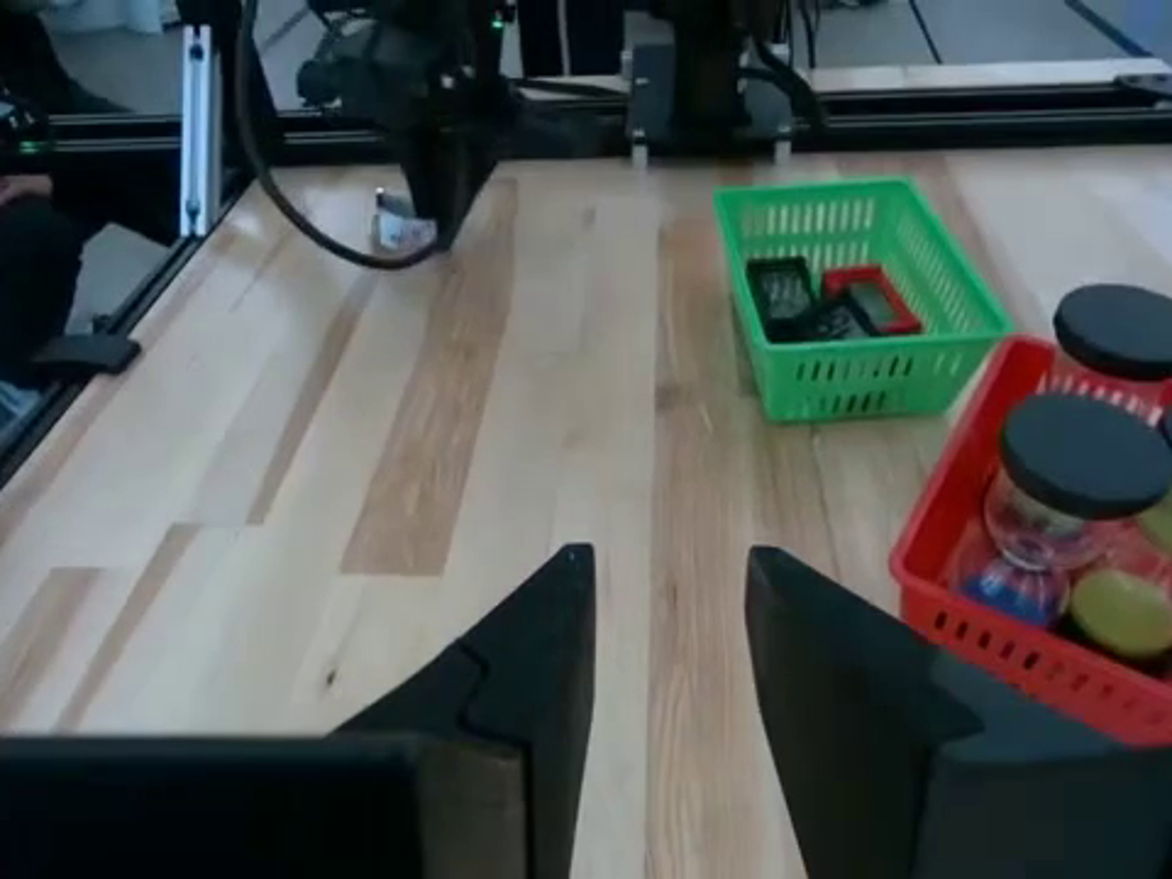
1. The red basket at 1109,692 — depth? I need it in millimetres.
238 mm or so.
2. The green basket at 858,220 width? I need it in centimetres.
11.6 cm, roughly.
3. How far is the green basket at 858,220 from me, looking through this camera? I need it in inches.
I'd say 18.1 in.
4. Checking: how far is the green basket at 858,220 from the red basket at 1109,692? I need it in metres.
Roughly 0.301 m in a straight line.
